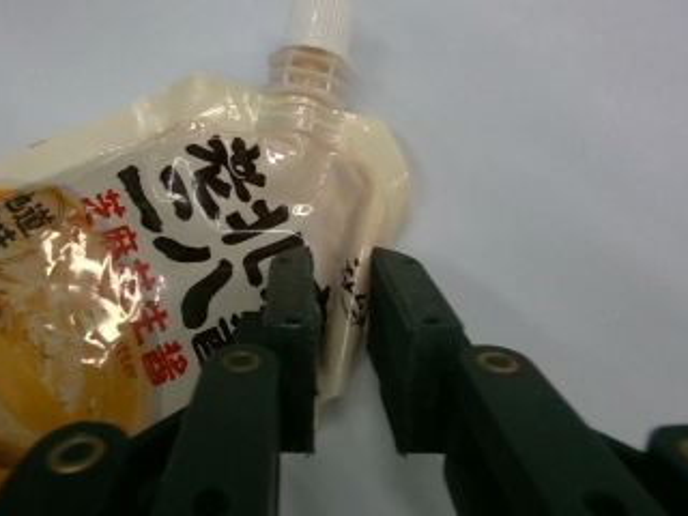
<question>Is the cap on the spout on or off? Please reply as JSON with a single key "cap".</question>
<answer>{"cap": "on"}</answer>
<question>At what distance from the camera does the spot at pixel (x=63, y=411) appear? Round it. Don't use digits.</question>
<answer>eight centimetres</answer>
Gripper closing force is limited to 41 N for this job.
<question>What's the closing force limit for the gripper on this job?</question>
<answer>41 N</answer>
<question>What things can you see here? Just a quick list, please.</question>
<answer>A spouted pouch, dark gripper fingers, a pale surface</answer>
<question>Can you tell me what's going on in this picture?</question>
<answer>A dark two-fingered gripper is reaching in from the bottom of the view, with its jaws around the edge of a cream-coloured pouch. The pouch has a white capped spout, bold black and red Chinese lettering, and a yellow food picture. It is set against a plain, pale surface.</answer>
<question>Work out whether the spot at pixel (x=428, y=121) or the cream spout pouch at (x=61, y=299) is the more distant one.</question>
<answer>the spot at pixel (x=428, y=121)</answer>
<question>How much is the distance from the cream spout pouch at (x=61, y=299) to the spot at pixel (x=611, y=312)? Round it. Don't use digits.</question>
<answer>twelve centimetres</answer>
